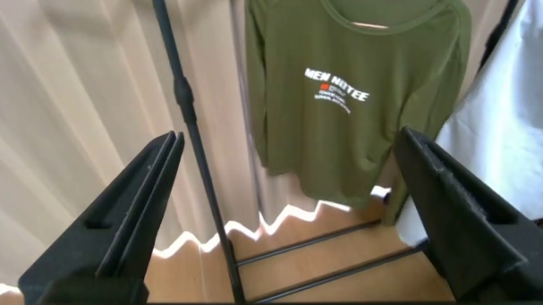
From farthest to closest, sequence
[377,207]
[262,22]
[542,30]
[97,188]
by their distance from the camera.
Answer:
[377,207] > [97,188] > [262,22] > [542,30]

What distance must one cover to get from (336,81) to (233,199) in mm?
645

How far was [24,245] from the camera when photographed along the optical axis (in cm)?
96.1

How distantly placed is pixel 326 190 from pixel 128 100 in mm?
566

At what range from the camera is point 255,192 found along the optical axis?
1059 mm

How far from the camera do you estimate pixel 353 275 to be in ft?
3.550

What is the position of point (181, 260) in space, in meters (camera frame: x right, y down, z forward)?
(-0.362, 0.431, 1.149)

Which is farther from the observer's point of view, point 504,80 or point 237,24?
point 237,24

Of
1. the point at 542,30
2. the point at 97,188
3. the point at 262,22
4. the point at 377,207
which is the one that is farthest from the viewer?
the point at 377,207

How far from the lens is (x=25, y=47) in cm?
57.7

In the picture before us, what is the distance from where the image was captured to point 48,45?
0.586m

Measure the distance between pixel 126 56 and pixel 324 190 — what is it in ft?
1.954

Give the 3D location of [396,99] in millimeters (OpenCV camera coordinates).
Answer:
(220, -93, 519)

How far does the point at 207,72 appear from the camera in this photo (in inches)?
28.47

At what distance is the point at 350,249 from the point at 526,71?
0.860 m

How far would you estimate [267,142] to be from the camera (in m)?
0.820

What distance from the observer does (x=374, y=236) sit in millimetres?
1201

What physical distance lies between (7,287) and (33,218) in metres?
0.445

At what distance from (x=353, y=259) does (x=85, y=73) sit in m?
1.067

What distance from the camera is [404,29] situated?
450mm

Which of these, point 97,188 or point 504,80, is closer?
point 504,80

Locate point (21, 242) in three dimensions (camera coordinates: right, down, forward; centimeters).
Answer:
(-83.8, 30.3, 94.7)
